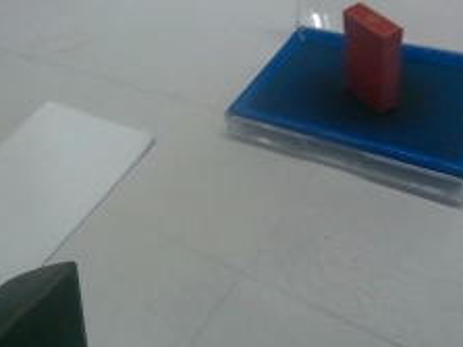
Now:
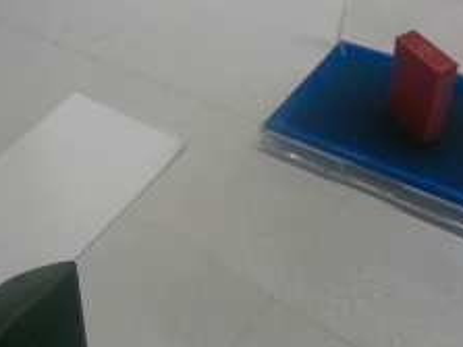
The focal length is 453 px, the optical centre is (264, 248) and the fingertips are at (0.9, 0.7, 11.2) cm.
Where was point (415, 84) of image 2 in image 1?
[365, 55]
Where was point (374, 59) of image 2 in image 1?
[332, 40]
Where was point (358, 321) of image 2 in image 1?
[327, 286]
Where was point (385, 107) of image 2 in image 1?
[343, 83]
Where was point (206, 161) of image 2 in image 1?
[175, 151]
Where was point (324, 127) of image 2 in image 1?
[286, 108]
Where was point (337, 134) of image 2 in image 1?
[298, 112]
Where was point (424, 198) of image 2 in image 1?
[386, 164]
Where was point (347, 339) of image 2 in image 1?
[317, 304]
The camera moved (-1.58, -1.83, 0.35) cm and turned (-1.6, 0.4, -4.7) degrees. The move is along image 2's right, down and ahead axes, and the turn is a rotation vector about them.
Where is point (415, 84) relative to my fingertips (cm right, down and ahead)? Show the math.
Match in image 1: (365, 55)
Lens distortion: small
Corrected for the turn = (365, 55) rotated by (1.6, -0.4, 4.7) degrees = (379, 49)
Shift in x = 379 - 415 = -36 px
Pixels from centre = 379 - 264 = 115 px
Depth = (focal length × move right - pixels from centre × move ahead) / shift = (453 × (-1.58) - 115 × 0.35) / (-36) = (-715.74 - 40.25) / (-36) = -755.99 / (-36) = 21.0 cm
Right of the camera = (x - centre x) × depth / focal length = (415 - 264) × 21.0 / 453 = 7.0 cm
Down from the camera = (y - centre y) × depth / focal length = (84 - 248) × 21.0 / 453 = -7.6 cm
From the fingertips = (right, down, depth) - fingertips = (7.0, -7.6, 21.0) - (0.9, 0.7, 11.2) = (6.1, -8.3, 9.8) cm
Between the fingers? no
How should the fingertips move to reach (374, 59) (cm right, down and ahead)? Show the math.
Match in image 1: (332, 40)
Lens distortion: small
Corrected for the turn = (332, 40) rotated by (1.6, -0.4, 4.7) degrees = (347, 31)
Shift in y = 31 - 59 = -28 px
Pixels from centre = 31 - 248 = -217 px
Depth = (focal length × move down - pixels from centre × move ahead) / shift = (453 × (-1.83) - (-217) × 0.35) / (-28) = (-828.99 - (-75.95)) / (-28) = -753.04 / (-28) = 26.9 cm
Right of the camera = (x - centre x) × depth / focal length = (374 - 264) × 26.9 / 453 = 6.5 cm
Down from the camera = (y - centre y) × depth / focal length = (59 - 248) × 26.9 / 453 = -11.2 cm
From the fingertips = (right, down, depth) - fingertips = (6.5, -11.2, 26.9) - (0.9, 0.7, 11.2) = (5.6, -11.9, 15.7) cm
Between the fingers? no
